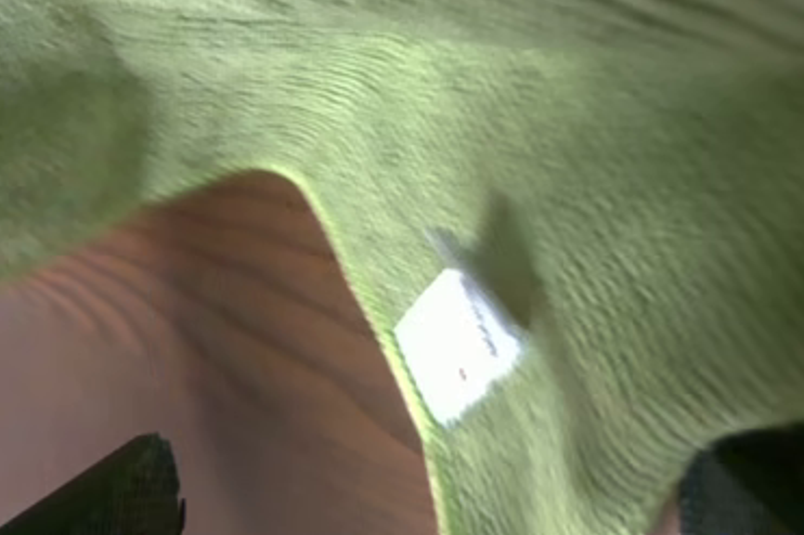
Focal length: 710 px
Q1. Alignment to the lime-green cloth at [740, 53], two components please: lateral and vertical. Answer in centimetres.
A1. 3.9 right, 5.5 up

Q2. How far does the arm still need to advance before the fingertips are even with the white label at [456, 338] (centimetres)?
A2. 3.7

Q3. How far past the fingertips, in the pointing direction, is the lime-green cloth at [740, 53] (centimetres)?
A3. 1.5

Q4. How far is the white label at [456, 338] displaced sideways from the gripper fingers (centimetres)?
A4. 0.7 right

